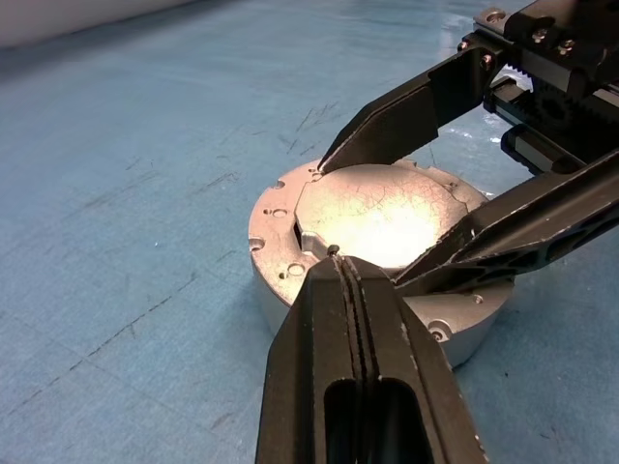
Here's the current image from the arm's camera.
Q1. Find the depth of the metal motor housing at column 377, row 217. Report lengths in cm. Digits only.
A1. 12.9

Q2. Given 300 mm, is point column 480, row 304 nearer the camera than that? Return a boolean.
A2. True

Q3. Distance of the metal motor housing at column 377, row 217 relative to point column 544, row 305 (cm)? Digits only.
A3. 8.5

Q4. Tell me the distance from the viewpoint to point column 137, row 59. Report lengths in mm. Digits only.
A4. 400

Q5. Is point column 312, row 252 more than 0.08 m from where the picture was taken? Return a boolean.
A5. True

